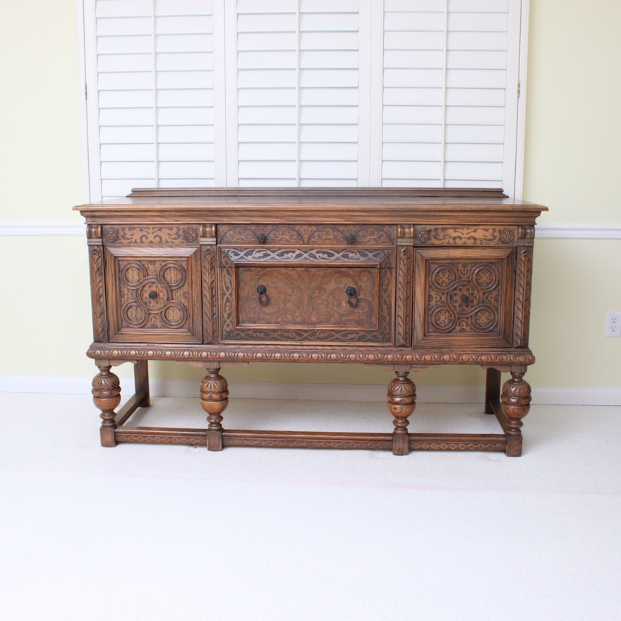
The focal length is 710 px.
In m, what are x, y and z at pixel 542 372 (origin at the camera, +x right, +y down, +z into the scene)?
(1.01, 0.27, 3.09)

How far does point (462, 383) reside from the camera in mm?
3094

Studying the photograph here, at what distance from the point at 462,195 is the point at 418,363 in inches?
30.1

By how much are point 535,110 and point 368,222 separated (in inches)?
39.7

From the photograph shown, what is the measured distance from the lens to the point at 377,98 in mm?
2855

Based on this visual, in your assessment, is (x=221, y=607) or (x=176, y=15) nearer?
(x=221, y=607)

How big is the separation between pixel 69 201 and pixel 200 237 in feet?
3.08

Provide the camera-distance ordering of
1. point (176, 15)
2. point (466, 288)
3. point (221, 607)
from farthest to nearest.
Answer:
1. point (176, 15)
2. point (466, 288)
3. point (221, 607)

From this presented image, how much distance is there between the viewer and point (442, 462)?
249 centimetres

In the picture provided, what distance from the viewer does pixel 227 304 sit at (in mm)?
2475

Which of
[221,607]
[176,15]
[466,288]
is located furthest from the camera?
[176,15]

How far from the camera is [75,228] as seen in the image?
3082 millimetres

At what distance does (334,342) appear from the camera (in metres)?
2.48

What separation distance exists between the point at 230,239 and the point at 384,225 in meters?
0.53

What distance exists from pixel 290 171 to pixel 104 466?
1.35 m

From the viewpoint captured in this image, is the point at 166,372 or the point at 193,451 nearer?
the point at 193,451

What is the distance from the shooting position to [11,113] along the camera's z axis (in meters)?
3.02

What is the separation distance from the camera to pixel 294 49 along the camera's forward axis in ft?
9.30

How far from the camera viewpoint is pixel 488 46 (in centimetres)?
281

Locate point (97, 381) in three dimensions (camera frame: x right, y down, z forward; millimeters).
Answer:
(-774, 257, 2582)

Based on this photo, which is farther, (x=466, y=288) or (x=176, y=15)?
(x=176, y=15)

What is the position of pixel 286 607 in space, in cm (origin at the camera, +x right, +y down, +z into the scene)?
(-6, 70, 168)

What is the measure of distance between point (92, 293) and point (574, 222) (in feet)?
6.38
